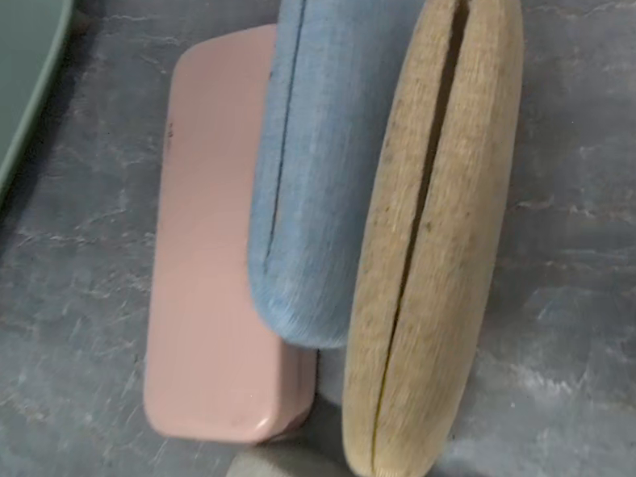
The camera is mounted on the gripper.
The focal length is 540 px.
When you look at this picture and think about how far things are from the camera, which would you say is nearer, the spot at pixel column 34, row 72 or the blue fabric oblong case at column 332, row 131?
The blue fabric oblong case at column 332, row 131

Give me the range from the camera to the spot at pixel column 250, row 338. Measure in m.
0.215 m

what depth is the spot at pixel column 292, row 211 at
Measure in m.
0.181 m

Depth to the spot at pixel column 569, row 224, please. Measure in m.
0.191 m

Need depth of the spot at pixel column 74, row 177 from the camera. Measure in m.
0.333 m

please estimate depth for the spot at pixel column 180, row 25
Measure in m.
0.315 m

Give me the range from the camera to the spot at pixel column 294, row 248. Measure in m.
0.178 m

How far is the spot at pixel column 180, row 25 from the spot at pixel column 569, row 224? Measure in m.
0.231 m

